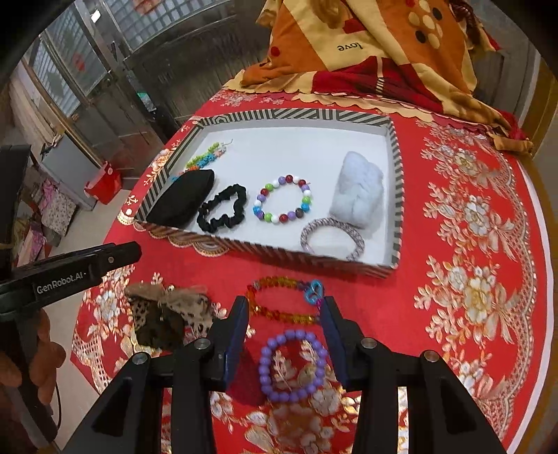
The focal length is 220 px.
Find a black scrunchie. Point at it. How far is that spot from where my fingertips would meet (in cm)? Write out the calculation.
Where the fingertips would meet: pixel (283, 307), depth ≈ 12.9 cm
Black scrunchie: pixel (213, 224), depth ≈ 23.9 cm
Forward = object depth - fingertip depth = 23.9 - 12.9 = 11.0 cm
Right of the fingertips ≈ -7.9 cm
Down from the fingertips ≈ -6.3 cm
Straight-line distance = √(forward² + right² + down²) = √(11.0² + (-7.9)² + (-6.3)²) = 14.9 cm
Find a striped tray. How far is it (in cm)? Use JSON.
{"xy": [272, 254], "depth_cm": 20.6}
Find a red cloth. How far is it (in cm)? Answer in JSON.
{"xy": [462, 289], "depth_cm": 16.5}
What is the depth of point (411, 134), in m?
0.266
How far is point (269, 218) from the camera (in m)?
0.237
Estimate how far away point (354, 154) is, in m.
0.205
